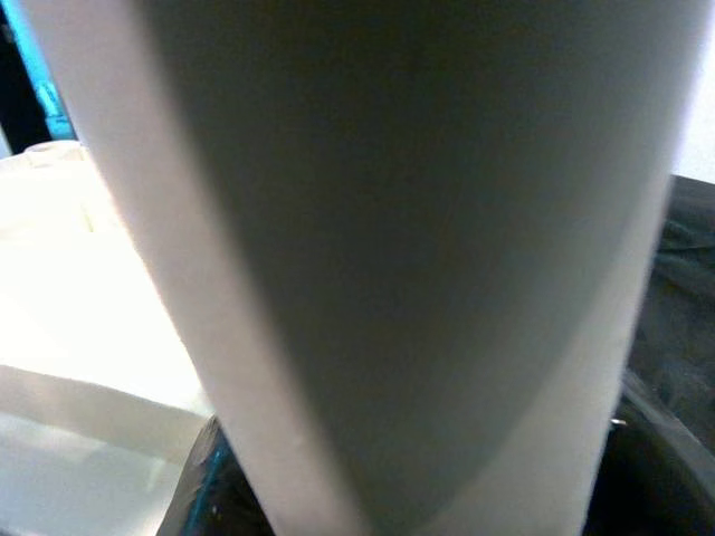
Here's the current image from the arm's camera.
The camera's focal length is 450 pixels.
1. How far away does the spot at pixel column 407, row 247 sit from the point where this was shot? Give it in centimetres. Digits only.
4.0
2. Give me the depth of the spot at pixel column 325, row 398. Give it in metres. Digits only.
0.050
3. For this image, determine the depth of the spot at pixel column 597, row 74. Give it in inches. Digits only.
1.4
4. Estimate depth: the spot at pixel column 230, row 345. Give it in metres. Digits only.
0.051
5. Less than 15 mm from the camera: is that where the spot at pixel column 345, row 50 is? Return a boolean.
False
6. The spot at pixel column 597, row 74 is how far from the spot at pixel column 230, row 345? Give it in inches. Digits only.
1.7
